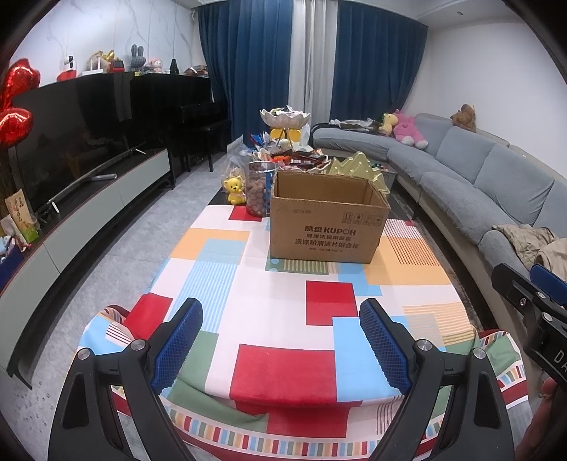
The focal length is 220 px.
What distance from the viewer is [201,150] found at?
7.677ft

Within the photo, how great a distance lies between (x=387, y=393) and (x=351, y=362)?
0.082 meters

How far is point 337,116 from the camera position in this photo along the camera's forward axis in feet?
8.056

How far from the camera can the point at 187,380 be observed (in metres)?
0.256

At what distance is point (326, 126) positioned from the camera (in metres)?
2.179

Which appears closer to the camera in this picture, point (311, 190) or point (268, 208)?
point (311, 190)

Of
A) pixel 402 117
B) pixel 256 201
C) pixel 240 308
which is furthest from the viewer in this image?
pixel 402 117

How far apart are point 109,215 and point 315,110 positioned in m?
2.570

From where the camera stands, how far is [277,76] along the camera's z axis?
2.141m

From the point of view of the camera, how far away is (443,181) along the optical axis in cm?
104.4

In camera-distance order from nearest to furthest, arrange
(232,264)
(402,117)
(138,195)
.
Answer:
(232,264), (138,195), (402,117)

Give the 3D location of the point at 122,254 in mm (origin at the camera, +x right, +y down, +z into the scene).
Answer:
(-965, 79, 1070)

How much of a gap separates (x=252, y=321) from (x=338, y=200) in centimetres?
36.2

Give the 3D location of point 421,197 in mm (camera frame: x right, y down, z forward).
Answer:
(1019, -314, 1317)

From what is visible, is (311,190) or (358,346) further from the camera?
(311,190)

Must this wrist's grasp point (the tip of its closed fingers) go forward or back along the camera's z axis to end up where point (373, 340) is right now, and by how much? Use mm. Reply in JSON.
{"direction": "back", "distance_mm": 39}

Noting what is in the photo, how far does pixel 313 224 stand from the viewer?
0.420m

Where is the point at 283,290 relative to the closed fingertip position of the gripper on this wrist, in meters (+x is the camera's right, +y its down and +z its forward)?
(0.005, 0.060, 0.285)

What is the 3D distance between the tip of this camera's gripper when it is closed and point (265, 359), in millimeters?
225

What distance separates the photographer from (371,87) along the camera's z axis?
2.149 metres

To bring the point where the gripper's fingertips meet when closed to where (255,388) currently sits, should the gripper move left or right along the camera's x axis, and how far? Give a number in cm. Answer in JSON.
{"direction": "left", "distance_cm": 3.6}

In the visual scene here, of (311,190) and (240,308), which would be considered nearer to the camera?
(240,308)

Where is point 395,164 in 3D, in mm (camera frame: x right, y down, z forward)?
(1034, -697, 1689)

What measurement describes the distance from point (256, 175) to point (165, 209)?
125.9cm

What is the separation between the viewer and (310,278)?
442 mm

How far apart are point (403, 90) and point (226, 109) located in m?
2.403

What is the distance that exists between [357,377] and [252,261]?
0.318 metres
